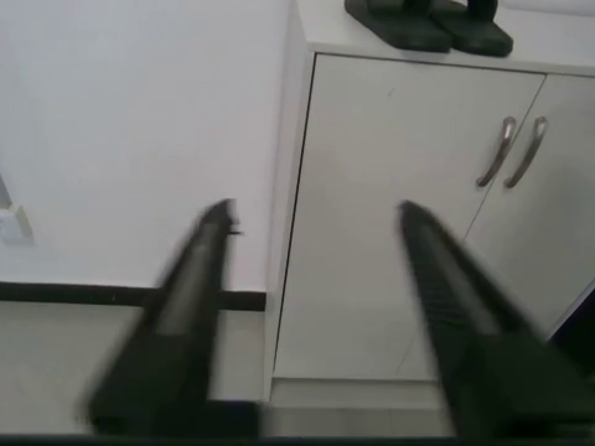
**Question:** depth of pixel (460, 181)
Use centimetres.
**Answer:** 33.3

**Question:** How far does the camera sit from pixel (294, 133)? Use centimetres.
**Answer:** 29.5

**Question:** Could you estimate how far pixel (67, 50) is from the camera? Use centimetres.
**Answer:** 41.6

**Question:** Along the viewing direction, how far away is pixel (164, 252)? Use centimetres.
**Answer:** 60.0

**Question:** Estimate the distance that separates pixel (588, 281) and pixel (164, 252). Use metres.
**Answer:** 0.534

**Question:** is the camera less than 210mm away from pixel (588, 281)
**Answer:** no

